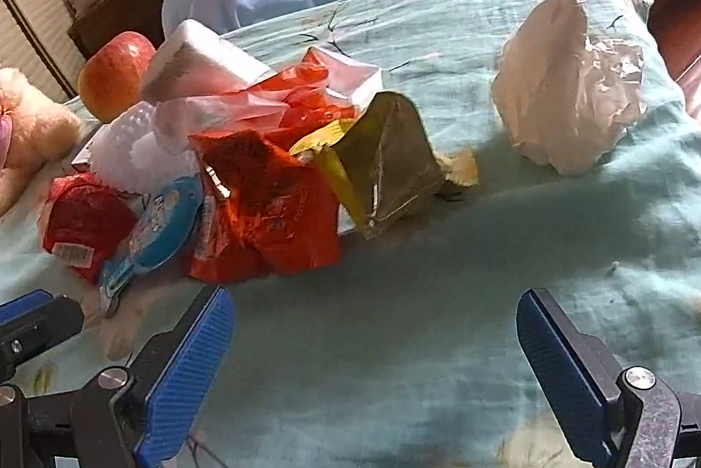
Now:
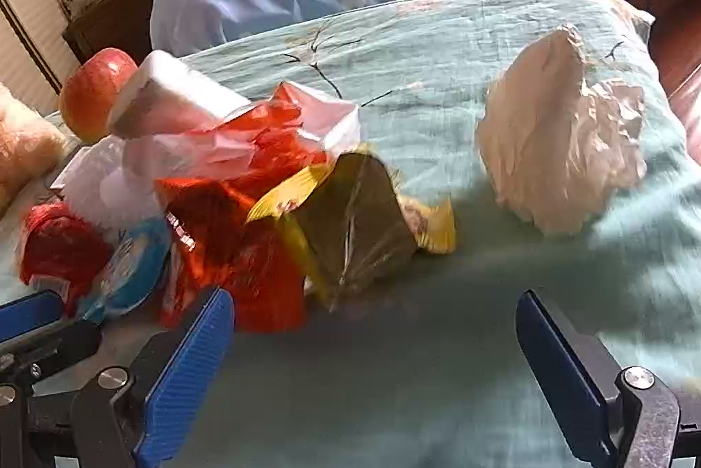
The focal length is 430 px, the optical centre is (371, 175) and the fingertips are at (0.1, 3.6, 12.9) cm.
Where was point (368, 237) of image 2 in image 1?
[395, 182]
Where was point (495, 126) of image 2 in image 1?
[508, 78]
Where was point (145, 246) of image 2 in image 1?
[176, 201]
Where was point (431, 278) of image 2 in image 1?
[457, 214]
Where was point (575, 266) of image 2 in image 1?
[588, 199]
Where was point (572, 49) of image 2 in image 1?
[577, 4]
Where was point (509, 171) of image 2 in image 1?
[524, 113]
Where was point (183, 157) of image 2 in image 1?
[216, 115]
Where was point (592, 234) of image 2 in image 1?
[602, 171]
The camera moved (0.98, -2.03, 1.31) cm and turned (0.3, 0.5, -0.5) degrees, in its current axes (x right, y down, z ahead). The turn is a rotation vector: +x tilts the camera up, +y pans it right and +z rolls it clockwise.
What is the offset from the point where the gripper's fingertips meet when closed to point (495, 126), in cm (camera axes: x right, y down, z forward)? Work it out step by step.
Match in image 1: (508, 78)
Lens distortion: too large to triangulate
Depth ~ 15.4 cm
Right of the camera ~ 4.6 cm
Down from the camera ~ -1.8 cm
From the fingertips = (right, down, depth) - fingertips = (4.6, -1.8, 15.4) - (0.1, 3.6, 12.9) = (4.5, -5.4, 2.5) cm
Between the fingers? no
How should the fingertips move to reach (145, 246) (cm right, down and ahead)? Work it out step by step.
Match in image 1: (176, 201)
Lens distortion: too large to triangulate
Depth ~ 17.6 cm
Right of the camera ~ -10.4 cm
Down from the camera ~ 3.3 cm
From the fingertips = (right, down, depth) - fingertips = (-10.4, 3.3, 17.6) - (0.1, 3.6, 12.9) = (-10.5, -0.3, 4.7) cm
Between the fingers? no
